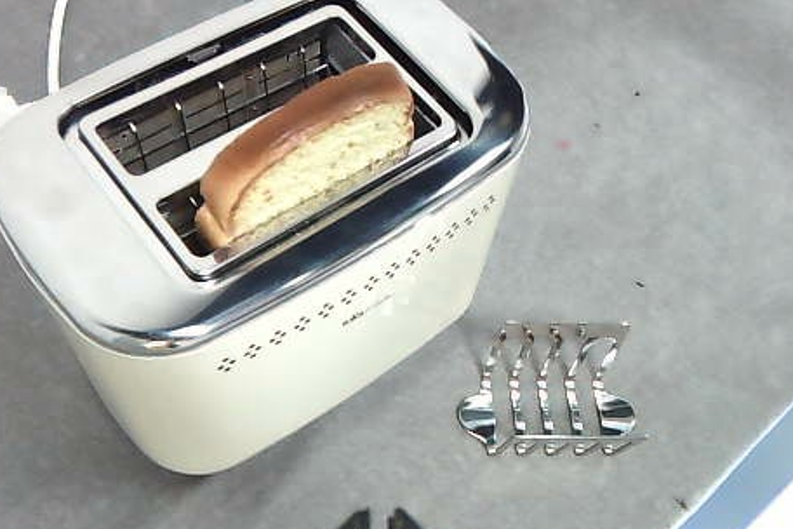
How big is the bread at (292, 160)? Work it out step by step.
Real span ≈ 10.4 cm
Edge pixels: (197, 218), (407, 91)
Span in the image = sqrt((407 - 197)^2 + (218 - 91)^2) = 245 px
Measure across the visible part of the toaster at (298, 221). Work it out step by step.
Real span ≈ 21.4 cm
Edge pixels: (183, 32), (387, 368)
Span in the image = sqrt((387 - 183)^2 + (368 - 32)^2) = 393 px
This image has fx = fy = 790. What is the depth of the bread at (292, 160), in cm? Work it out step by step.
Depth = focal length * real span / span in the image = 790 * 10.4 / 245 = 33.5 cm
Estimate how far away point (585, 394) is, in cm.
52.8
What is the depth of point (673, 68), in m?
0.669
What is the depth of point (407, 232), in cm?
36.5
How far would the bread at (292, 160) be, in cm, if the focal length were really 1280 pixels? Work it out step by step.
Depth = focal length * real span / span in the image = 1280 * 10.4 / 245 = 54.3 cm
